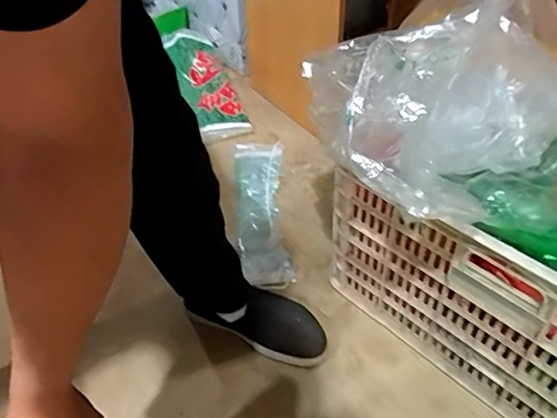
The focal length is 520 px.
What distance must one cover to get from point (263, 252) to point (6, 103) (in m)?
0.729

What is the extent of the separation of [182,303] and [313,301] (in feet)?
0.767

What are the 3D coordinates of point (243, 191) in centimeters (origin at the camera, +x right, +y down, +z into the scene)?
(-7.8, -3.7, 110.6)

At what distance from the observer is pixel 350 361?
2.776 feet

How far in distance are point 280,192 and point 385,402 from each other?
1.608 ft

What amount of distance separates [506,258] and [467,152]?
13.5cm

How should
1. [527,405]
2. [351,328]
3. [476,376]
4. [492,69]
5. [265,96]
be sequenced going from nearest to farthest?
1. [492,69]
2. [527,405]
3. [476,376]
4. [351,328]
5. [265,96]

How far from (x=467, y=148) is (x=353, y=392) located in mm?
415

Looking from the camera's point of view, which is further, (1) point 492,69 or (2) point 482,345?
(2) point 482,345

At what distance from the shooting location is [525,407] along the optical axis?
0.758 m

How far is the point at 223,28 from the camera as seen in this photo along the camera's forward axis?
138.6 centimetres

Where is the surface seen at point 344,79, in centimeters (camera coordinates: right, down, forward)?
(8.9, -17.5, 70.5)

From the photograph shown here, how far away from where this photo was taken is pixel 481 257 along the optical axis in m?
0.666

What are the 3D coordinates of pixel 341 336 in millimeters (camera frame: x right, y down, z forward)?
(105, 217, 875)

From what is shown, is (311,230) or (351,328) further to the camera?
(311,230)

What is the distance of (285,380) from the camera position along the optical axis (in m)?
0.817

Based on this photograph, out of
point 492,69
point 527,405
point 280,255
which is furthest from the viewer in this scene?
point 280,255

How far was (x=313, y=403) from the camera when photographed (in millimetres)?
792

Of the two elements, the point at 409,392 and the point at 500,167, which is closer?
the point at 500,167

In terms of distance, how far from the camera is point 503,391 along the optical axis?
77.9 centimetres

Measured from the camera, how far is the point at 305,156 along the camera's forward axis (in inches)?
46.05

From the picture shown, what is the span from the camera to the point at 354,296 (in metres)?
0.911

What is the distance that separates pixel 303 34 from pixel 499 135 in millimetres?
533
